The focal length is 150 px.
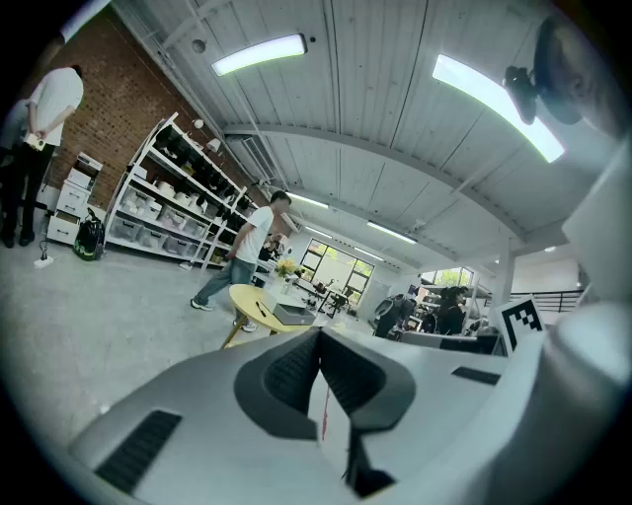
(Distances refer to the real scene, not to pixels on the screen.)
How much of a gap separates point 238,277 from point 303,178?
2851 millimetres

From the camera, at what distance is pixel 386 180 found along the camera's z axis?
2236 mm

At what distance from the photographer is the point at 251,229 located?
1.431 m

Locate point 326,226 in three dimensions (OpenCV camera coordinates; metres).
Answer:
(0.340, -0.969, 4.981)

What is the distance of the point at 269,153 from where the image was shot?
2611mm

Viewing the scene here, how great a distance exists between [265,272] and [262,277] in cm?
47.9

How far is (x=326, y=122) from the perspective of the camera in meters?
1.671

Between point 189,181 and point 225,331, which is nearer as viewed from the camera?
point 225,331

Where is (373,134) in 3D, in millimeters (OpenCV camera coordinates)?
(745, -1566, 1555)

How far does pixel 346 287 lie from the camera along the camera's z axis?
4.903 meters

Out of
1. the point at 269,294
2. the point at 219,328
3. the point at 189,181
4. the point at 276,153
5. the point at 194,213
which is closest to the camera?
the point at 269,294

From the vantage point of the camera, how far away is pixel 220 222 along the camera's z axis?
273.0 cm

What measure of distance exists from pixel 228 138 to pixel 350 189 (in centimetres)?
278.7

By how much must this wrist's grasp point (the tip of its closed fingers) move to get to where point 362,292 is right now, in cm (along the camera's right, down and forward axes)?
(160.5, 125.4, 484.8)

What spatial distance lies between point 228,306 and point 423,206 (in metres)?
3.671

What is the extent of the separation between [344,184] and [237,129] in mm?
2392

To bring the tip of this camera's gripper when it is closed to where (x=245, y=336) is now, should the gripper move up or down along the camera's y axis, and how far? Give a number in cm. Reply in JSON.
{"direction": "down", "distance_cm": 89.2}

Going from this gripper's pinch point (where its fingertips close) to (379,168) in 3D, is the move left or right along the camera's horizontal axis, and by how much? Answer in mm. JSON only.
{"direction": "right", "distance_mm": 999}

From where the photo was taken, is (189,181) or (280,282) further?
(189,181)

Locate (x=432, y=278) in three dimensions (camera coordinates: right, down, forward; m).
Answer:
(4.256, 0.877, 4.656)

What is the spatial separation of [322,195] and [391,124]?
252.1 centimetres

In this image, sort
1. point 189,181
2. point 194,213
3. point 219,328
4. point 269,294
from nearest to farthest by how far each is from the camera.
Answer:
point 269,294 → point 219,328 → point 189,181 → point 194,213

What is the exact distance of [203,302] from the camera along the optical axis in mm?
1512

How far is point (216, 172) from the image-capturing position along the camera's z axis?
2150mm

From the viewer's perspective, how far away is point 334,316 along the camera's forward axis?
4336mm

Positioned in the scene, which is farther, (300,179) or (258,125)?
(300,179)

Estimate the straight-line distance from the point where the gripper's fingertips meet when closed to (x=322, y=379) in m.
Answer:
1.771
